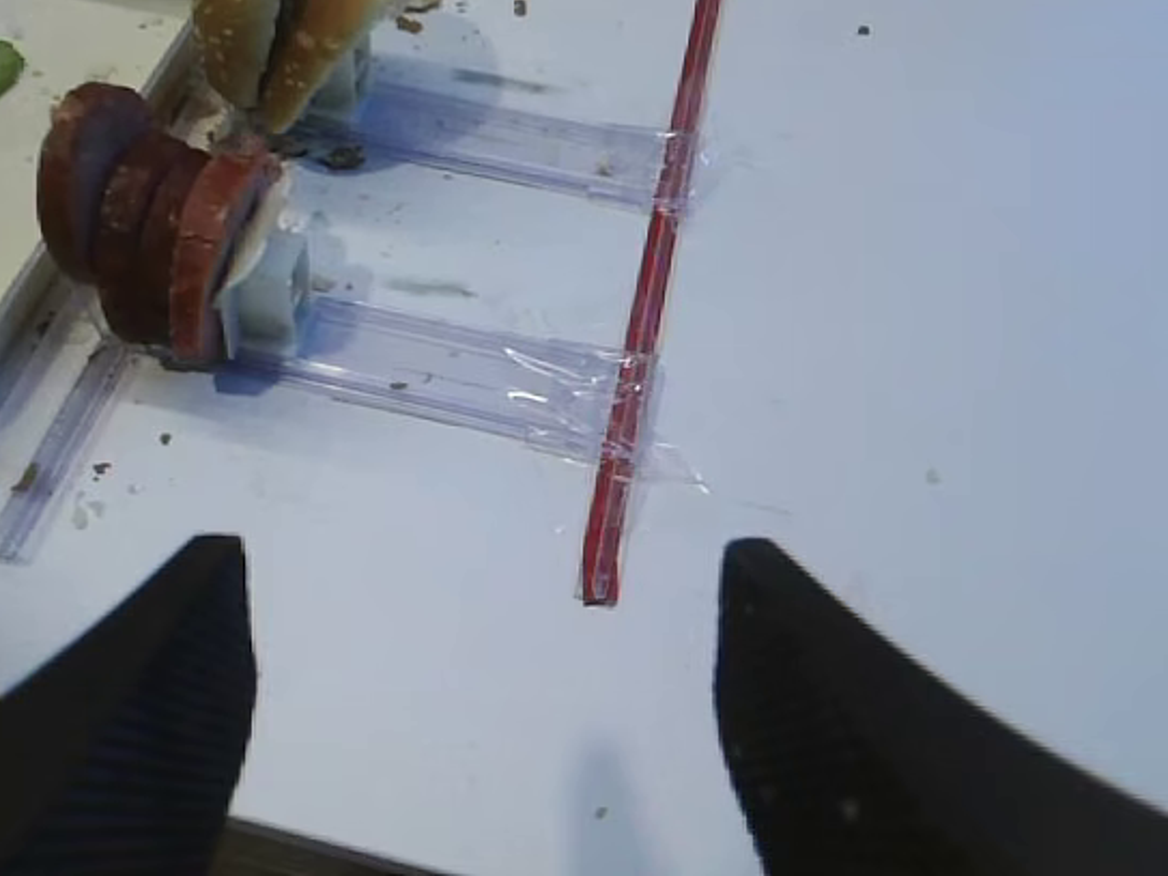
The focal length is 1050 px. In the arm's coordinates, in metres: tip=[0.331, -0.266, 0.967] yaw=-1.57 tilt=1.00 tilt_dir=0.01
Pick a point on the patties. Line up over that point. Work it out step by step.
Patties: at (158, 239)
Going straight down, the gripper lands at: (476, 874)
Error right in the image ~ -0.093 m
Error up in the image ~ 0.152 m
Image right, in the arm's axes = (cos(yaw), sin(yaw)) = (cos(-1.57), sin(-1.57)) = (0.001, -1.000)
Image up, in the arm's axes = (-sin(yaw), cos(yaw)) = (1.000, 0.001)
Move = error right * image right + error up * image up = -0.093 * (0.001, -1.000) + 0.152 * (1.000, 0.001) = (0.152, 0.093) m
Goal = tip + move = (0.331, -0.266) + (0.152, 0.093) = (0.483, -0.173) m
Distance to move = sqrt(0.152**2 + 0.093**2) = 0.178 m
Lined up already (within 0.02 m)? 0.178 >= 0.02, so no
